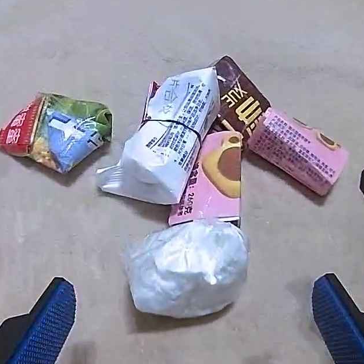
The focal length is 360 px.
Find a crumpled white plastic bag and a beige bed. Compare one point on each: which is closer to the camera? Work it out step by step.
Crumpled white plastic bag: at (188, 269), depth ~ 14.4 cm
Beige bed: at (19, 33), depth ~ 27.8 cm
Compare the depths: 14.4 < 27.8
Closer to the camera: crumpled white plastic bag
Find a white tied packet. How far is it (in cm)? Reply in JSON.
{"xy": [162, 145], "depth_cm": 18.4}
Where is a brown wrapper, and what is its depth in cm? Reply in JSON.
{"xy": [244, 97], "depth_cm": 24.1}
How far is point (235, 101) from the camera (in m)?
0.238
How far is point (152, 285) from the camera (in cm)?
14.4
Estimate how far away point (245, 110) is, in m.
0.239
